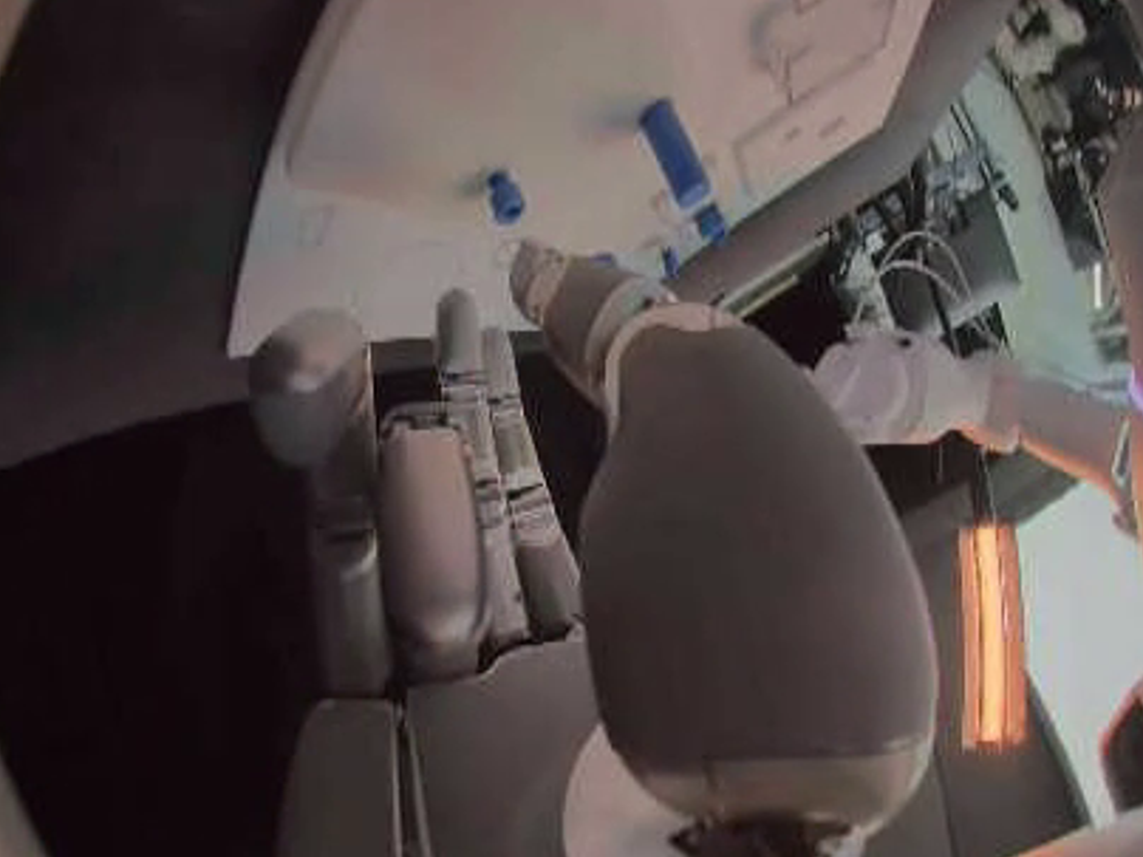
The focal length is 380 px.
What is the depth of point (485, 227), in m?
0.183
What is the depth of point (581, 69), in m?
0.119
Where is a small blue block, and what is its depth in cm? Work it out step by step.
Position in the image: (683, 173)
Endpoints: (653, 106), (698, 204)
Size in pixels = sqrt((698 - 653)^2 + (204 - 106)^2) = 108 px
Real size: about 4.2 cm
Depth = focal length * real size / size in pixels = 380 * 4.2 / 108 = 14.8 cm
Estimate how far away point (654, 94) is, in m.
0.150
